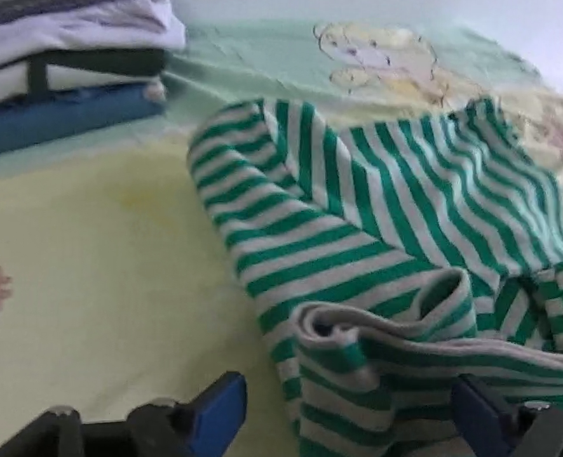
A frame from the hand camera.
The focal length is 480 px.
Prompt: Which of the spot at [7, 417] and the spot at [178, 96] is the camera farther from? Answer in a sentence.
Response: Comparing how far the spot at [7, 417] and the spot at [178, 96] are from the camera, the farther is the spot at [178, 96].

Prompt: The spot at [61, 66] is how far from the camera? Answer in a sentence.
Response: In camera coordinates, the spot at [61, 66] has a depth of 34.2 cm.

Prompt: How much distance separates the camera from the spot at [296, 234]? Answer in a sentence.
Response: From the lens, the spot at [296, 234] is about 27.5 cm away.

Prompt: How far off is the spot at [447, 240] from whoever took this picture? Answer in a sentence.
Response: Seen from the camera, the spot at [447, 240] lies at a depth of 26.2 cm.

